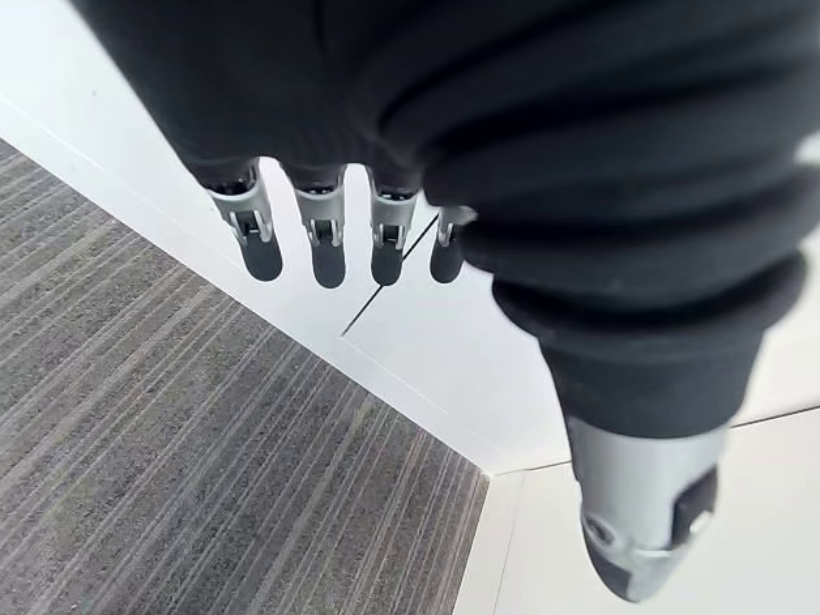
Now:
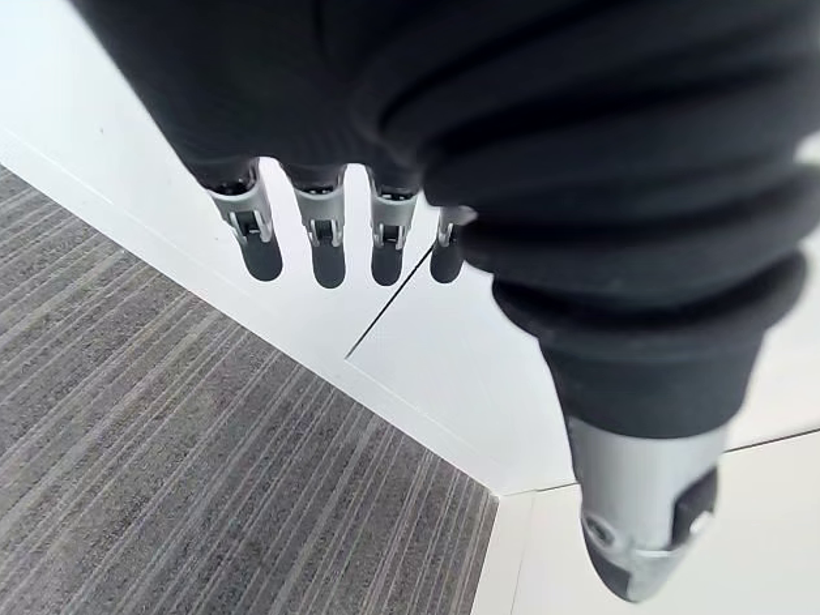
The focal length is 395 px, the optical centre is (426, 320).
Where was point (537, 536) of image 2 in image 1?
[527, 513]
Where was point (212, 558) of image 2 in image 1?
[206, 529]
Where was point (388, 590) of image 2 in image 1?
[380, 563]
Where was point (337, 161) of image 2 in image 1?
on the gripper
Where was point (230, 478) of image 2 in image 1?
[224, 452]
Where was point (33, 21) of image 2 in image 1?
out of view
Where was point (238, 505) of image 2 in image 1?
[232, 479]
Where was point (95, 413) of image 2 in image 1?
[88, 384]
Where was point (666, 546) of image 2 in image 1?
on the gripper
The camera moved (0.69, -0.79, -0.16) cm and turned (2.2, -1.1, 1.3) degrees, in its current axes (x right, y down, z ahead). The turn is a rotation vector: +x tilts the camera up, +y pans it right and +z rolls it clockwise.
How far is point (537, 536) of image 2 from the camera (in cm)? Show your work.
Same point in image 1: (527, 513)
Lens distortion: small
Corrected for the turn = (527, 513) rotated by (-2.2, 1.1, -1.3) degrees = (542, 531)
Disparity in x = 542 - 537 = 5 px, too small to triangulate
Depth by eye ≈ 58.4 cm
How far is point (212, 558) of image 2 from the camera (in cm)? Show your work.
Same point in image 1: (206, 529)
Lens distortion: small
Corrected for the turn = (206, 529) rotated by (-2.2, 1.1, -1.3) degrees = (216, 551)
Disparity in y = 551 - 558 = -7 px, too small to triangulate
Depth by eye ≈ 50.0 cm
